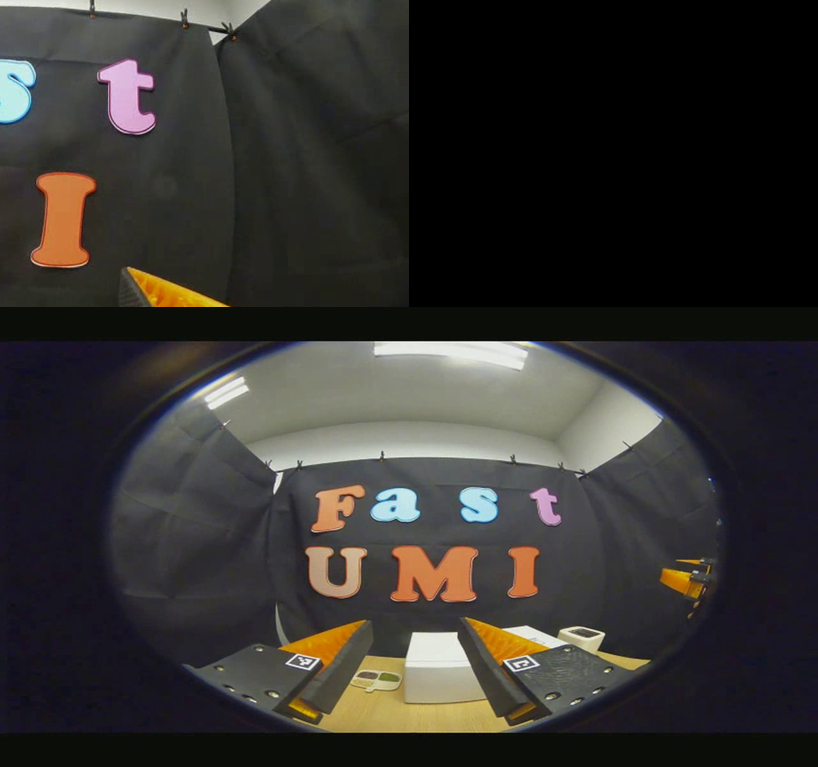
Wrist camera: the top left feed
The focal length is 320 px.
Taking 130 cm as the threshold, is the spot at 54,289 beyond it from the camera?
no
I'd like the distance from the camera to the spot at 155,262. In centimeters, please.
85.0
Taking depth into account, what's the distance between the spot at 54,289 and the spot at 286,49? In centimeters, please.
109.0
